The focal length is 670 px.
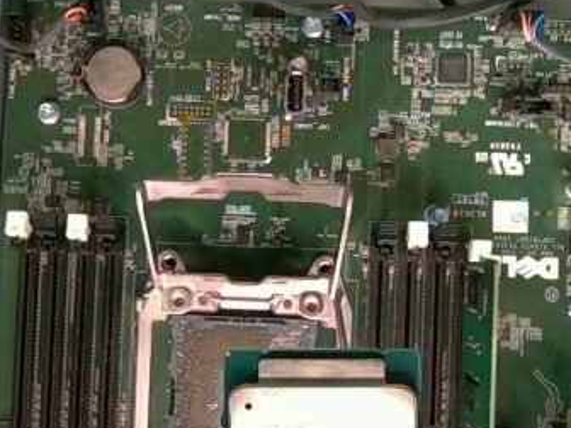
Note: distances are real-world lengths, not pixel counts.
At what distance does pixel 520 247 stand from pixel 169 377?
0.135m

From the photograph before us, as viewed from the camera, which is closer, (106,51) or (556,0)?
(106,51)

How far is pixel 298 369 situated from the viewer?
5.38 inches

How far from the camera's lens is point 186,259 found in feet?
0.796

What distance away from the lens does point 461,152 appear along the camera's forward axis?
9.64 inches

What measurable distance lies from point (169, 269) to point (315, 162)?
65 mm

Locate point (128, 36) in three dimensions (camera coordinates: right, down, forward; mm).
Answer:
(-58, -65, 241)

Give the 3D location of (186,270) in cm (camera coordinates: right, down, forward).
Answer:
(-3.6, 2.0, 24.2)

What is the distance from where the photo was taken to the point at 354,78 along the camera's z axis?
243 millimetres

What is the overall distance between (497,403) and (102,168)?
0.165 meters

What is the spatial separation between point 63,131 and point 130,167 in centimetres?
2.8

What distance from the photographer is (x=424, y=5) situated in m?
0.253

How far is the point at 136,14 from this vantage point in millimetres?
241

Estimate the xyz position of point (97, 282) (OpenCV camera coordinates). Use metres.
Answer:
(-0.067, 0.024, 0.240)

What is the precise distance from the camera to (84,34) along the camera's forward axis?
9.47 inches

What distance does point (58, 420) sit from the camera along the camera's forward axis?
241 millimetres

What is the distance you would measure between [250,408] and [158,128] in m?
0.138

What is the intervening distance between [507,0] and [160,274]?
15.6 centimetres

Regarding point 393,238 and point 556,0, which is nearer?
point 393,238

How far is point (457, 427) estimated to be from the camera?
0.790ft
